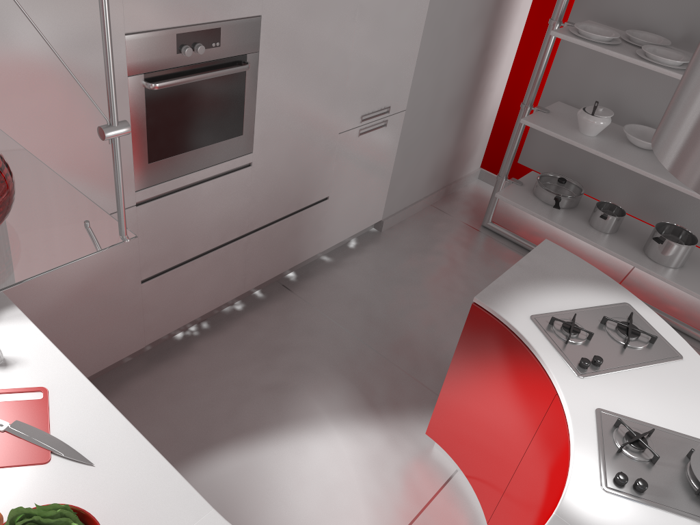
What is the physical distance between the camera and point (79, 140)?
2.03 m

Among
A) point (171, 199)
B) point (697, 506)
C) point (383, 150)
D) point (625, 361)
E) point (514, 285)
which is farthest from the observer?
point (383, 150)

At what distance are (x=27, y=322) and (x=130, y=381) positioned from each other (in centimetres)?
105

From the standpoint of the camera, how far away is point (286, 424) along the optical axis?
2.69m

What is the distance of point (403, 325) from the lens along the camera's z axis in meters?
3.34

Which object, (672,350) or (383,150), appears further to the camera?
(383,150)

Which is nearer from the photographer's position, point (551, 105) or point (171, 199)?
point (171, 199)

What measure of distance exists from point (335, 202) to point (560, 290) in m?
1.53

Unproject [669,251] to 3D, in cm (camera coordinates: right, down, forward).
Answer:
(180, -6, 341)

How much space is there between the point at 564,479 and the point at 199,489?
141 cm

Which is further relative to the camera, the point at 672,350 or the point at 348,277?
the point at 348,277

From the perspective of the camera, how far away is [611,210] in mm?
3758

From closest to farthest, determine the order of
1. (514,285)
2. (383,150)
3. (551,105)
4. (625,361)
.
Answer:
1. (625,361)
2. (514,285)
3. (383,150)
4. (551,105)

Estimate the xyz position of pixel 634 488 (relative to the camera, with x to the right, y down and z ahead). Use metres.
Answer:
(0.76, 0.60, 1.61)

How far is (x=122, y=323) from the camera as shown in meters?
2.61

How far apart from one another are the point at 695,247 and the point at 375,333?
6.81 feet

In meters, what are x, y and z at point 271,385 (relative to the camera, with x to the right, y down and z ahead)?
(-0.37, 0.58, 2.85)

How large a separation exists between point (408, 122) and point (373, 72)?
59cm

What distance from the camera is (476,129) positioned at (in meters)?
4.47

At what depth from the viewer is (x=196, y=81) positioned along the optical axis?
2233 mm

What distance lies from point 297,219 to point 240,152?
67 cm

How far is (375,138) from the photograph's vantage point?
136 inches

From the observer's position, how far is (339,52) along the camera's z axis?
2837mm
